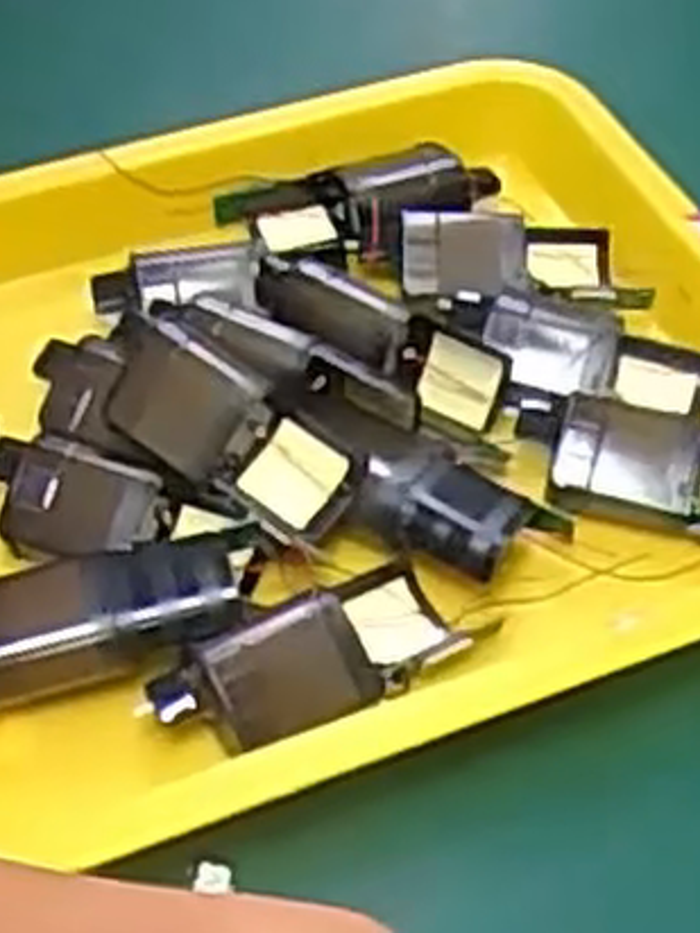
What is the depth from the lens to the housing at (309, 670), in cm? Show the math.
Edges: (158, 723), (432, 606)
True size across the line of sight ≈ 8.1 cm
Size in pixels = sqrt((432 - 158)^2 + (723 - 606)^2) = 298 px
Focal length ≈ 1620 px
Depth = focal length * true size / size in pixels = 1620 * 8.1 / 298 = 44.0 cm
